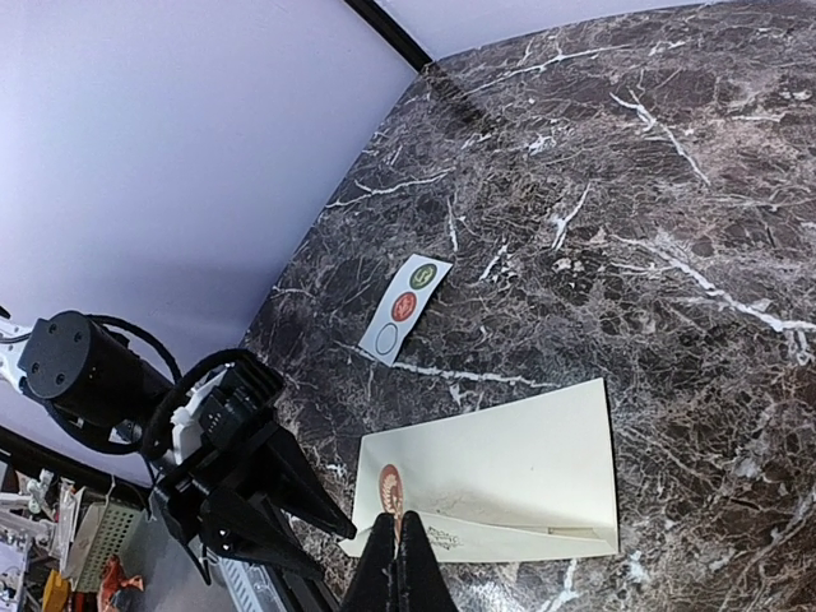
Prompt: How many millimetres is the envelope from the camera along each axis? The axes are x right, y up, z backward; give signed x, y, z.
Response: (75, -114, -263)

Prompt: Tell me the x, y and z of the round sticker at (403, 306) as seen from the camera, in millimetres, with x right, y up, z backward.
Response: (7, 0, -431)

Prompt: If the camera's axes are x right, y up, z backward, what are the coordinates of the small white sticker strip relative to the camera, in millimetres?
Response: (25, 32, -436)

